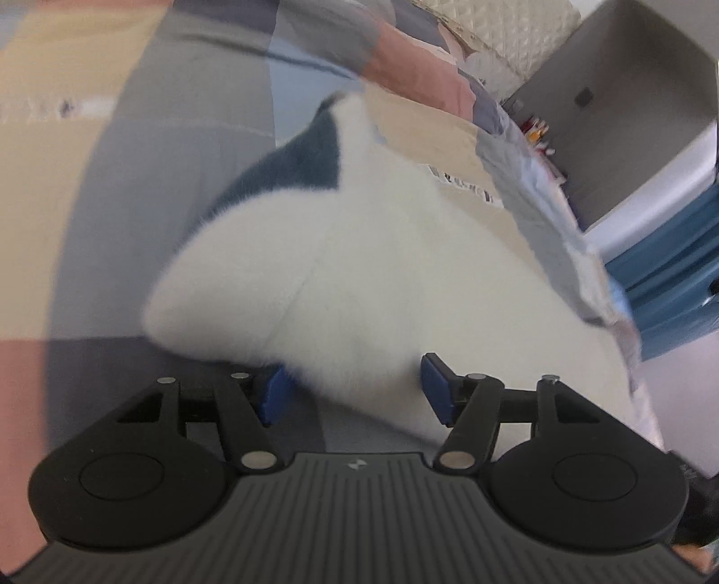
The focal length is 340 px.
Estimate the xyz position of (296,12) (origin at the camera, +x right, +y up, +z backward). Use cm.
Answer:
(-9.9, 41.5, -38.4)

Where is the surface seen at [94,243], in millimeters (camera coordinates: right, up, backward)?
(-165, 25, -159)

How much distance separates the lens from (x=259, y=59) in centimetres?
36.4

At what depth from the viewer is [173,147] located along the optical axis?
0.740ft

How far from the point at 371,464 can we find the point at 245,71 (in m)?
0.424

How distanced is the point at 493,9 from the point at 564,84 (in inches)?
20.04

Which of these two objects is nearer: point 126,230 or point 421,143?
point 126,230

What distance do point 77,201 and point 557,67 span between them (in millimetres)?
1383

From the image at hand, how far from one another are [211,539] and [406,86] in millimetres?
611

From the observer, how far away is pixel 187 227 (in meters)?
0.203

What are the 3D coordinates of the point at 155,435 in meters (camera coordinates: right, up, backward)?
(-0.047, -0.035, -0.061)

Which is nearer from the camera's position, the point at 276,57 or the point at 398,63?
the point at 276,57

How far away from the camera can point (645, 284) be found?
1.427 metres

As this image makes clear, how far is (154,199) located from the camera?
0.197 metres

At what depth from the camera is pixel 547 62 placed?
2.844ft

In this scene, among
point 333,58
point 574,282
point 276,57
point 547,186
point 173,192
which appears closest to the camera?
point 173,192

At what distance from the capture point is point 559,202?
2.295ft

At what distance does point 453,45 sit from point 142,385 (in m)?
0.969

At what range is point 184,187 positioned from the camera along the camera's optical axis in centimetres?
21.6

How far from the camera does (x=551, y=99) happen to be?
3.391 feet

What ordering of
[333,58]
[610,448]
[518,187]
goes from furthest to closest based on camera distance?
[518,187]
[333,58]
[610,448]

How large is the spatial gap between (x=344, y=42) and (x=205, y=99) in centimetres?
28.6

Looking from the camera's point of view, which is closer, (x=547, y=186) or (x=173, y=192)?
(x=173, y=192)
